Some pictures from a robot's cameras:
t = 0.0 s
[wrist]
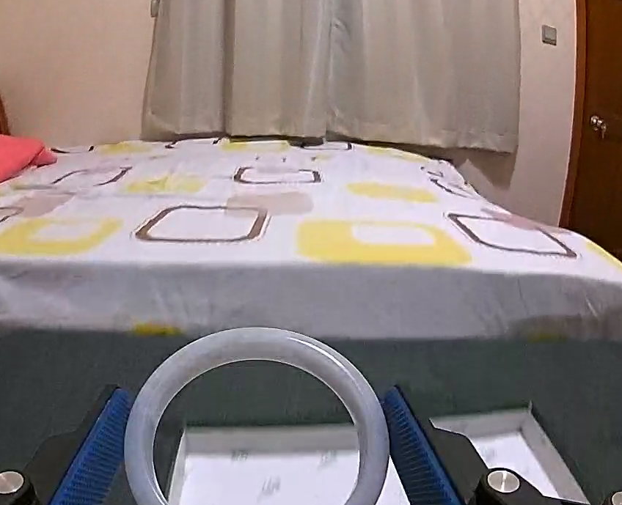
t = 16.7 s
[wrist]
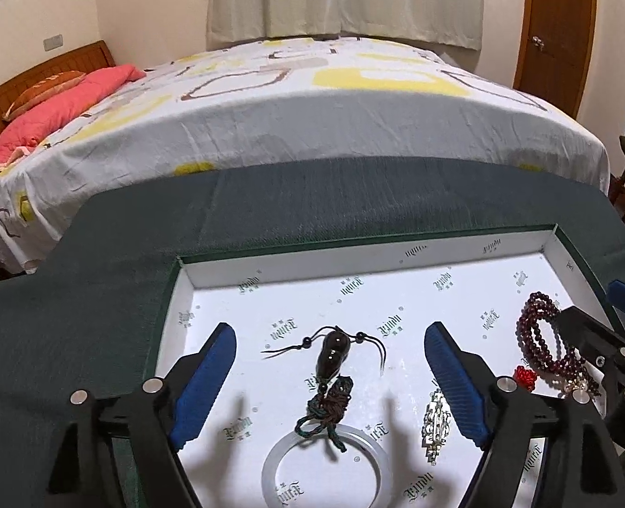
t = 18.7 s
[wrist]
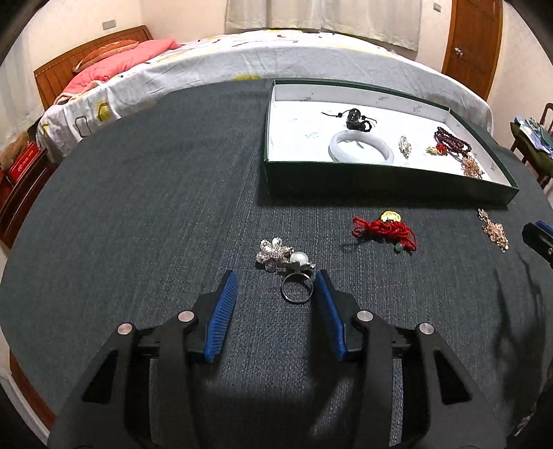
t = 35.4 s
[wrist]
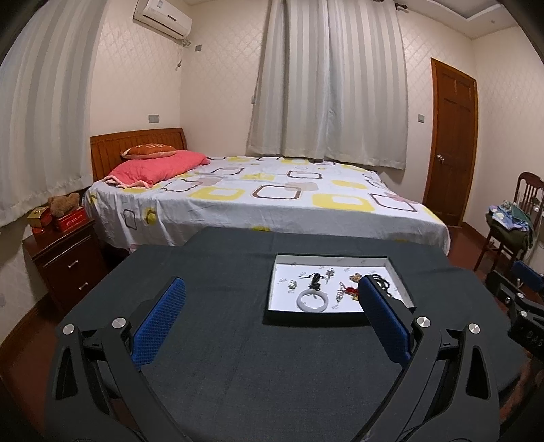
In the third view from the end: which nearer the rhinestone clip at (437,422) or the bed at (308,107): The rhinestone clip
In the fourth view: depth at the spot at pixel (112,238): 0.99 metres
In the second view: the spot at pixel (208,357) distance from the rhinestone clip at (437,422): 0.13 metres
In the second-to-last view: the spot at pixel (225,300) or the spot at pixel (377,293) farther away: The spot at pixel (377,293)
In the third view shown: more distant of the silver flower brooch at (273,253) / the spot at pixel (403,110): The spot at pixel (403,110)
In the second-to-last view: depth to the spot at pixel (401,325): 0.11 metres
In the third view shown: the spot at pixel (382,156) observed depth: 0.20 metres
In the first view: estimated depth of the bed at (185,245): 0.67 metres
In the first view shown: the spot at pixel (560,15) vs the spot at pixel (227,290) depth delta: 1.19 metres
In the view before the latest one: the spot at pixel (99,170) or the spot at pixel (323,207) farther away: The spot at pixel (99,170)
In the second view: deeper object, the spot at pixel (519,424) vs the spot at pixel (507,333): The spot at pixel (507,333)
